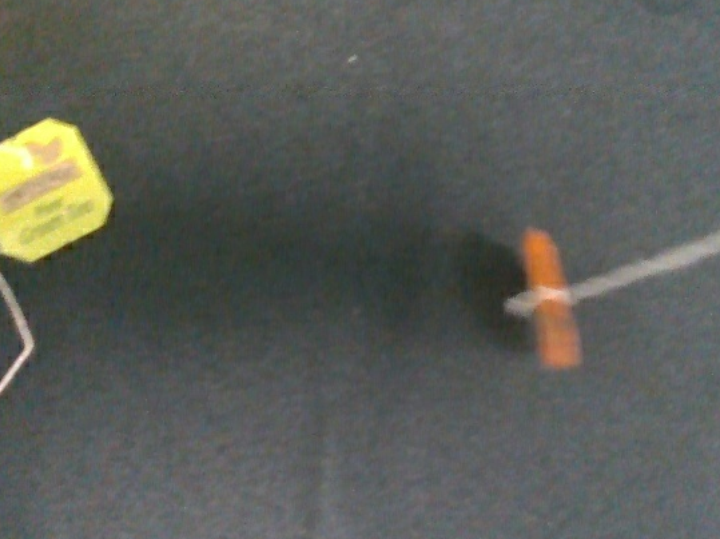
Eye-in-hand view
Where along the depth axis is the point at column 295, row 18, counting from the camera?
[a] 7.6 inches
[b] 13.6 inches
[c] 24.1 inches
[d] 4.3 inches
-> [a] 7.6 inches
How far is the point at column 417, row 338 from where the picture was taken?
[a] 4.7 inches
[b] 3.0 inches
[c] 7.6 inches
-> [c] 7.6 inches
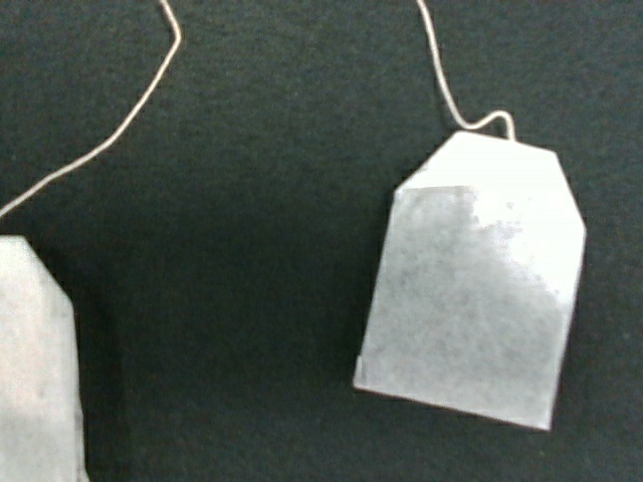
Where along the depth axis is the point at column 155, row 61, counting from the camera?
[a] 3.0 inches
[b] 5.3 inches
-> [b] 5.3 inches
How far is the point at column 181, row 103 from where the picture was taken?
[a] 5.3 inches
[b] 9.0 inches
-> [a] 5.3 inches
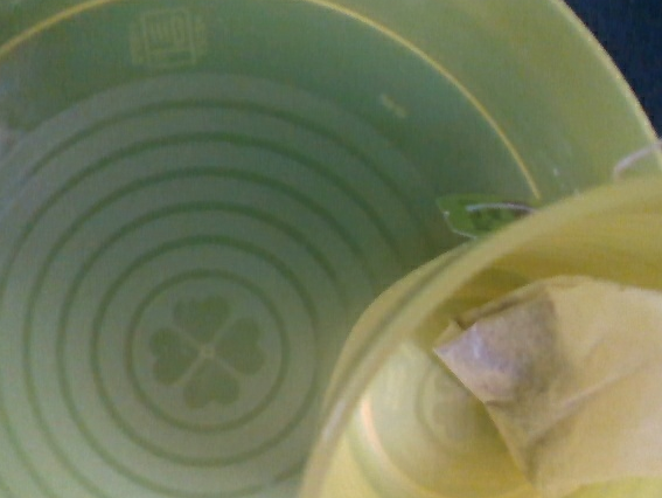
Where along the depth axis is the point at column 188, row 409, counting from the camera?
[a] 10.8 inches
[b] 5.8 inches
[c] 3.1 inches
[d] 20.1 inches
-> [b] 5.8 inches
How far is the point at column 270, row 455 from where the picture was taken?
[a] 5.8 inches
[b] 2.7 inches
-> [a] 5.8 inches
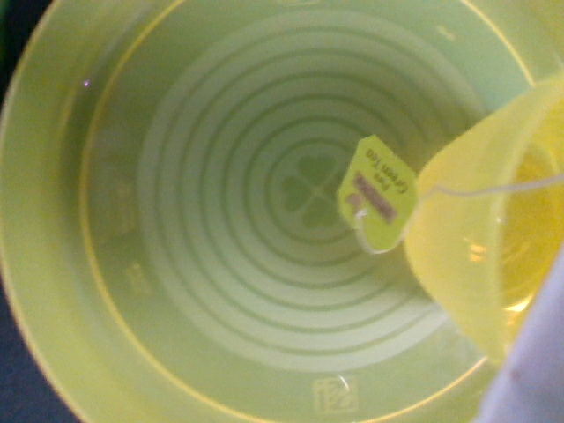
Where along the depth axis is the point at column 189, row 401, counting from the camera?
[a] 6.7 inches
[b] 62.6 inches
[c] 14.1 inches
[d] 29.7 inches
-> [a] 6.7 inches
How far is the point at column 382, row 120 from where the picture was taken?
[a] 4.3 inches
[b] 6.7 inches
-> [b] 6.7 inches
